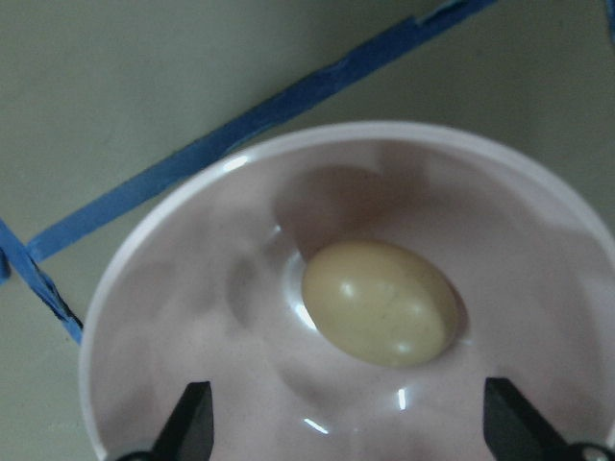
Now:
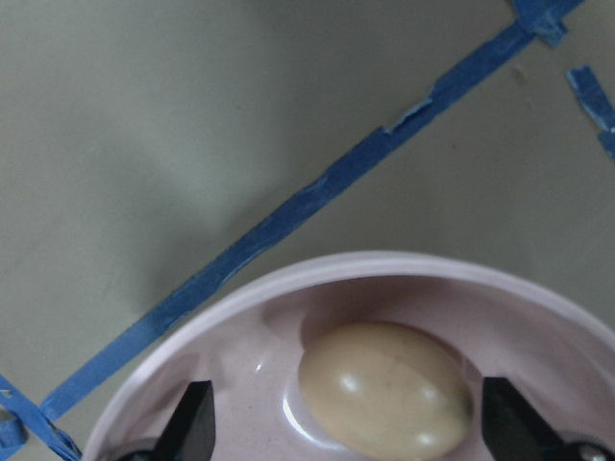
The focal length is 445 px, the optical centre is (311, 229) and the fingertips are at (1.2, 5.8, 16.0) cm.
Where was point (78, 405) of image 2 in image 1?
[64, 251]
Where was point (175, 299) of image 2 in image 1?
[175, 160]
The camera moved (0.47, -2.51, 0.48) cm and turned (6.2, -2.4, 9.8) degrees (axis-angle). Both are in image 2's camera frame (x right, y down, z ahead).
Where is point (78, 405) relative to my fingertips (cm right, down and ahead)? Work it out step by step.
Same point in image 1: (64, 251)
Lens distortion: small
With the camera's turn undone = (64, 251) rotated by (-6.2, 2.4, -9.8) degrees = (95, 339)
Disparity in y = 339 - 405 = -66 px
Pixels from centre = 339 - 229 = 110 px
Depth = (focal length * move down - pixels from centre * move ahead) / disparity = (445 * (-2.51) - 110 * 0.48) / (-66) = (-1116.95 - 52.8) / (-66) = -1169.75 / (-66) = 17.7 cm
Right of the camera = (x - centre x) * depth / focal length = (78 - 311) * 17.7 / 445 = -9.3 cm
Down from the camera = (y - centre y) * depth / focal length = (405 - 229) * 17.7 / 445 = 7.0 cm
Offset = (right, down, depth) - fingertips = (-9.3, 7.0, 17.7) - (1.2, 5.8, 16.0) = (-10.5, 1.2, 1.7) cm
Between the fingers? no
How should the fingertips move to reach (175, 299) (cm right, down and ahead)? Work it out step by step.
Same point in image 1: (175, 160)
Lens distortion: small
With the camera's turn undone = (175, 160) rotated by (-6.2, 2.4, -9.8) degrees = (191, 231)
Disparity in y = 231 - 299 = -68 px
Pixels from centre = 231 - 229 = 2 px
Depth = (focal length * move down - pixels from centre * move ahead) / disparity = (445 * (-2.51) - 2 * 0.48) / (-68) = (-1116.95 - 0.96) / (-68) = -1117.91 / (-68) = 16.4 cm
Right of the camera = (x - centre x) * depth / focal length = (175 - 311) * 16.4 / 445 = -5.0 cm
Down from the camera = (y - centre y) * depth / focal length = (299 - 229) * 16.4 / 445 = 2.6 cm
Offset = (right, down, depth) - fingertips = (-5.0, 2.6, 16.4) - (1.2, 5.8, 16.0) = (-6.2, -3.2, 0.4) cm
Between the fingers? no
